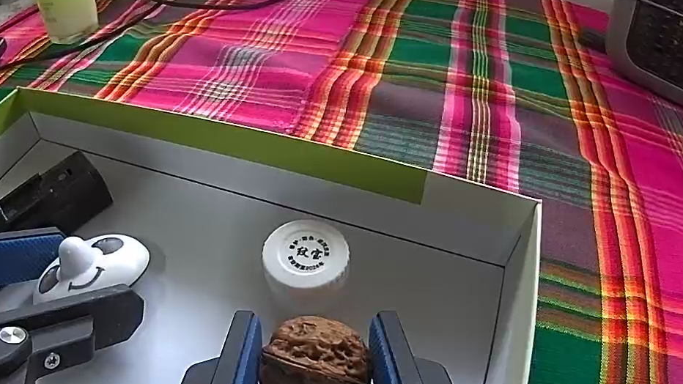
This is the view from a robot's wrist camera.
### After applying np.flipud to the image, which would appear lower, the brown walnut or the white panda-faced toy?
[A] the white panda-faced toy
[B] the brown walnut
[A]

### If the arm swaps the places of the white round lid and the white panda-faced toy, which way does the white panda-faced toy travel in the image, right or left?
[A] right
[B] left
[A]

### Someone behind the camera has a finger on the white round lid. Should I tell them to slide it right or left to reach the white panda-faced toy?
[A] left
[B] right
[A]

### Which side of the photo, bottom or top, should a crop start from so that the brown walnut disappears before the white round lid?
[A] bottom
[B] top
[A]

